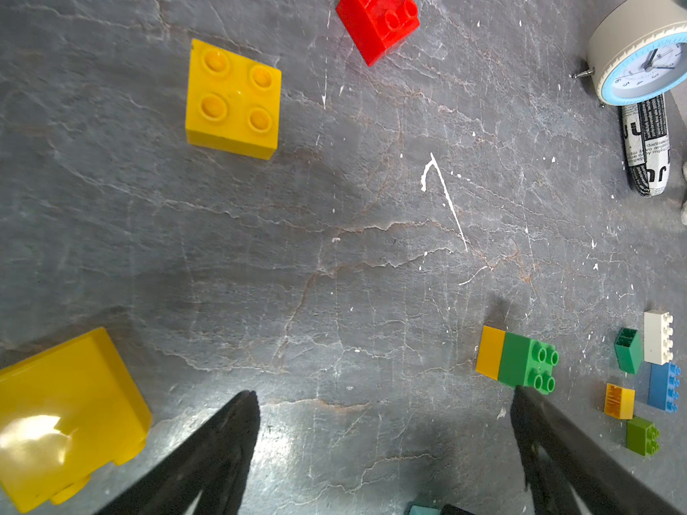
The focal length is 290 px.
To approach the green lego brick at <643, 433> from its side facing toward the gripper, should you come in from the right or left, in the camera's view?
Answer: left
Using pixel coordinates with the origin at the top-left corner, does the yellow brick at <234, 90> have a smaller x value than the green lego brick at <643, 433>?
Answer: yes
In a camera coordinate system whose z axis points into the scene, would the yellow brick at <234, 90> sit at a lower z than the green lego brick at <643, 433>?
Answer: yes
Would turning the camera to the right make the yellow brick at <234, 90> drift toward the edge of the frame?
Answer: yes
